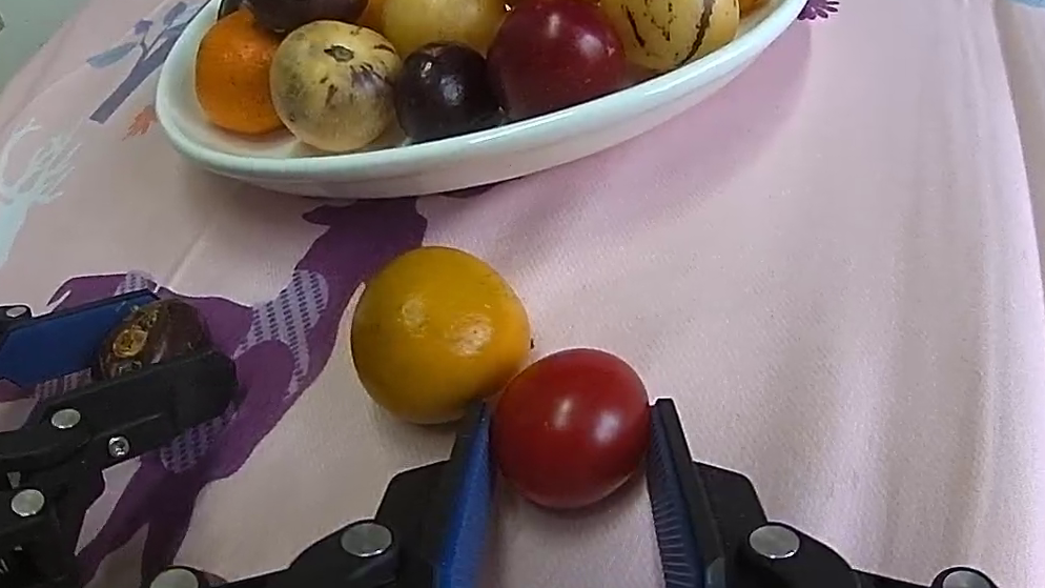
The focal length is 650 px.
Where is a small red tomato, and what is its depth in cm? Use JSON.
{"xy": [570, 433], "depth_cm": 11.1}
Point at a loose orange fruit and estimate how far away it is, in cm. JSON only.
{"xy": [438, 333], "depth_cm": 12.2}
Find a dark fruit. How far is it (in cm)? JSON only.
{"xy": [155, 339], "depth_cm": 14.1}
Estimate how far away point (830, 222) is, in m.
0.160
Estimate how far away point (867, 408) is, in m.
0.124
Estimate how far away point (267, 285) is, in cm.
17.7
